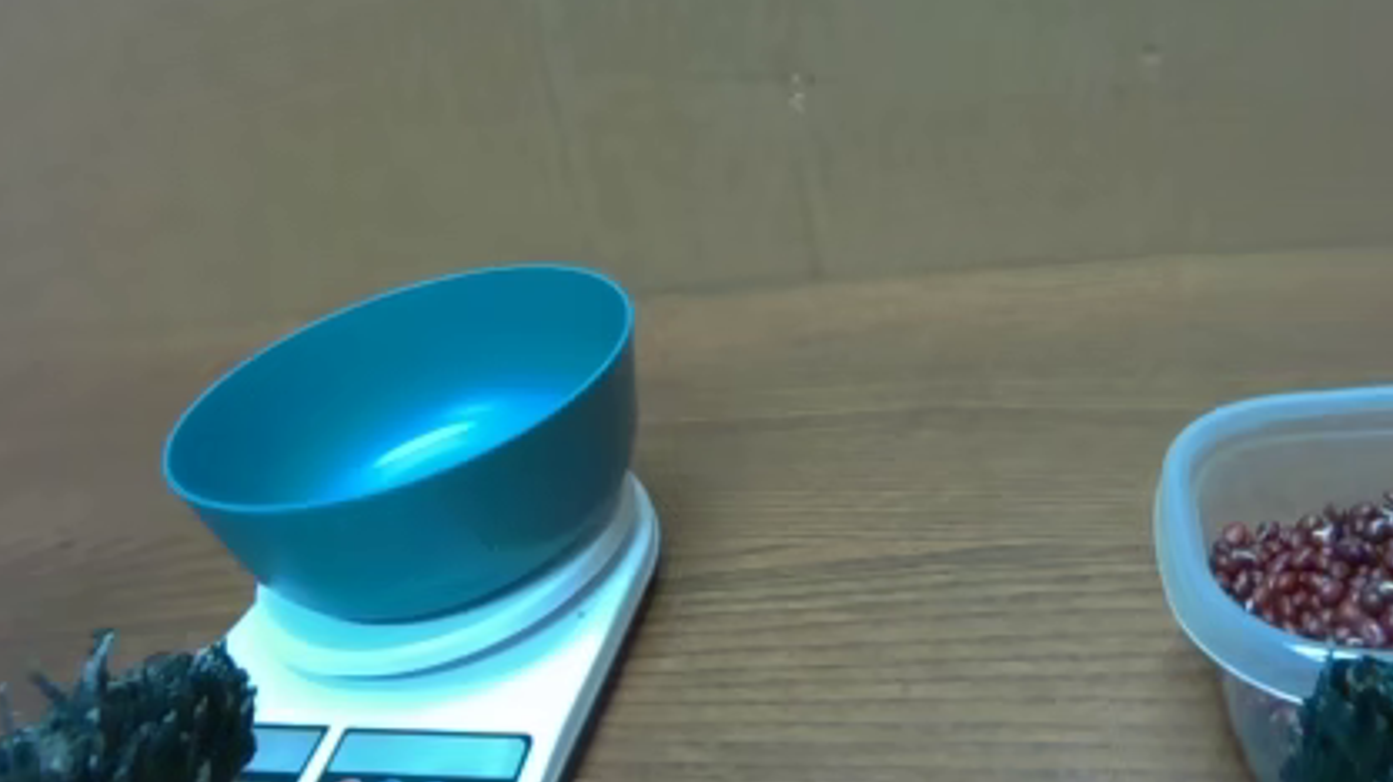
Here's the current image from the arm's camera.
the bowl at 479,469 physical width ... 14.0 centimetres.
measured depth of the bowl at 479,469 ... 32.8 centimetres.
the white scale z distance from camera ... 34.6 centimetres.
